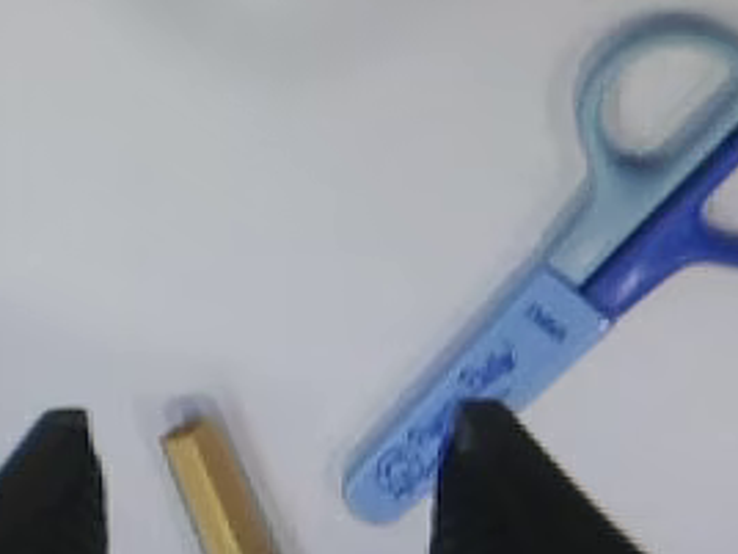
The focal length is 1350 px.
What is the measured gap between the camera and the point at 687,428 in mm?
270

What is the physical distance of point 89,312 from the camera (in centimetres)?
28.6

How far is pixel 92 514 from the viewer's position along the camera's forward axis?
0.356ft

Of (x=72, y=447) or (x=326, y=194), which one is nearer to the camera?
(x=72, y=447)

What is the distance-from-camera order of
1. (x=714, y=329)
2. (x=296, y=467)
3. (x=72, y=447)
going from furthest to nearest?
(x=296, y=467) → (x=714, y=329) → (x=72, y=447)

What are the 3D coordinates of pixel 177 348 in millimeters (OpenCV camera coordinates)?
(-40, 15, 285)

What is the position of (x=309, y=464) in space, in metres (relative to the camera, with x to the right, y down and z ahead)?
(-0.013, 0.039, 0.287)

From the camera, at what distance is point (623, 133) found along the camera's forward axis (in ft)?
0.837

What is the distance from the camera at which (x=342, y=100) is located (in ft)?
0.861

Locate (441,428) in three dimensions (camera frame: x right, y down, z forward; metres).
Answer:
(0.014, 0.030, 0.272)

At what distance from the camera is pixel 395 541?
0.948 ft

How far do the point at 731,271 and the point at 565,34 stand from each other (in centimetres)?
5.4

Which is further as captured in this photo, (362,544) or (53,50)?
(362,544)

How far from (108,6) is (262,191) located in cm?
4.8

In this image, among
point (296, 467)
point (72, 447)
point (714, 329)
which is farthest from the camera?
point (296, 467)

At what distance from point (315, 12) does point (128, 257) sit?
0.066m

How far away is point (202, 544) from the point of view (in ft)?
0.938

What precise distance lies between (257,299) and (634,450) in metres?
0.080

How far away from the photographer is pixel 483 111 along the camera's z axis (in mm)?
258

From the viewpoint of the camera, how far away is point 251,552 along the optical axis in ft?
0.933

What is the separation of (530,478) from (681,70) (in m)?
0.161

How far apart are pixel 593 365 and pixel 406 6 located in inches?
3.09
